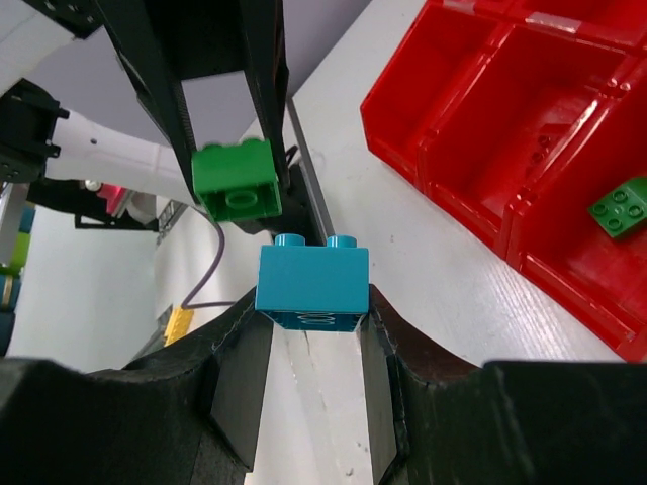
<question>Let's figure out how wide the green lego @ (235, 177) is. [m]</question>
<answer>0.031 metres or so.</answer>
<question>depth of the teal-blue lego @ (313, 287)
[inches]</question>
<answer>It's about 4.4 inches away.</answer>
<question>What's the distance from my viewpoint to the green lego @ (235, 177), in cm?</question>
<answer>Somewhere near 15.3 centimetres.</answer>
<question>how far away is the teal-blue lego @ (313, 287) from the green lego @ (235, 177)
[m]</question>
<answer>~0.064 metres</answer>
